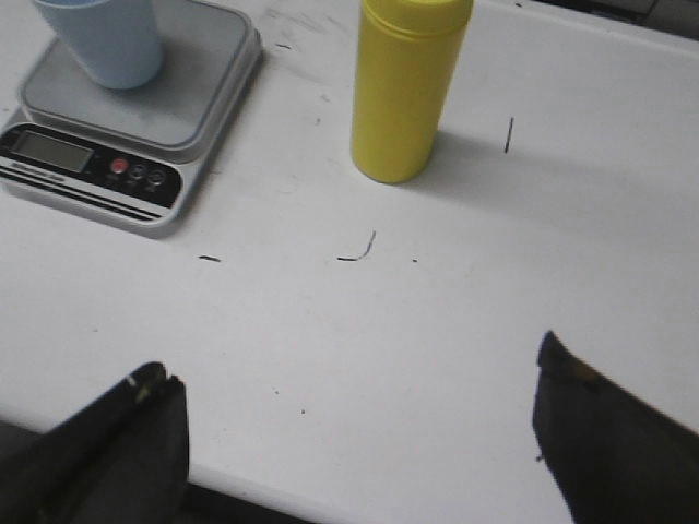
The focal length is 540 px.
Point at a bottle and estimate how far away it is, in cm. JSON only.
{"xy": [405, 88], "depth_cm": 32.7}
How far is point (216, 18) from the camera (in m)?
0.44
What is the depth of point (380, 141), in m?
0.38
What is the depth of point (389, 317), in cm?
37.6
